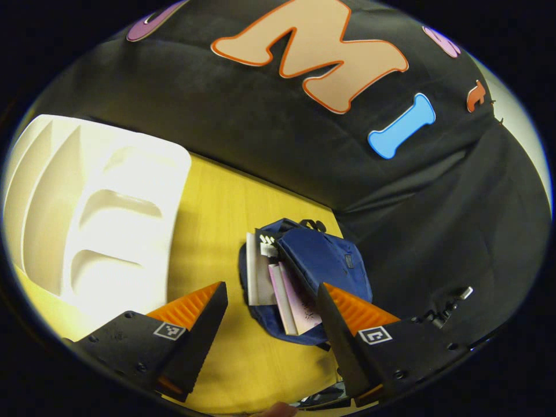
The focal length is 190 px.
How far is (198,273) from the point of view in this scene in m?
0.303

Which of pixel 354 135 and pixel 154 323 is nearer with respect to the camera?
pixel 154 323

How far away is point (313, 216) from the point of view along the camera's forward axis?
0.674 meters

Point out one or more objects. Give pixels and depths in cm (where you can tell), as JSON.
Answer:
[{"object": "table", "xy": [230, 220], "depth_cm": 42.3}, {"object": "white bookshelf", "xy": [97, 214]}]

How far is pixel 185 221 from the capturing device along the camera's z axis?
0.346 meters

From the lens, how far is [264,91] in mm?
312

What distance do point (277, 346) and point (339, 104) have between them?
24.20 inches

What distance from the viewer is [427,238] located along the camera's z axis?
53.2 cm

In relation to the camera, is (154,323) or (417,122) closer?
(154,323)

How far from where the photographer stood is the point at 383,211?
711 millimetres

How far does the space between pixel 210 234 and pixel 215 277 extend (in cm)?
10.1

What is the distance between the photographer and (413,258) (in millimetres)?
545

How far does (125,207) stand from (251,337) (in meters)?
0.332

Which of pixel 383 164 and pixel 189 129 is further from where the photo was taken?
pixel 383 164

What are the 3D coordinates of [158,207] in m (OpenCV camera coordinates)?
(-0.132, -0.003, 0.176)

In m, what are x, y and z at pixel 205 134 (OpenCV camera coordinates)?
(-0.182, -0.211, 0.407)

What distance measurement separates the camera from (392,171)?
0.568 metres

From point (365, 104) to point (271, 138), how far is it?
0.847ft
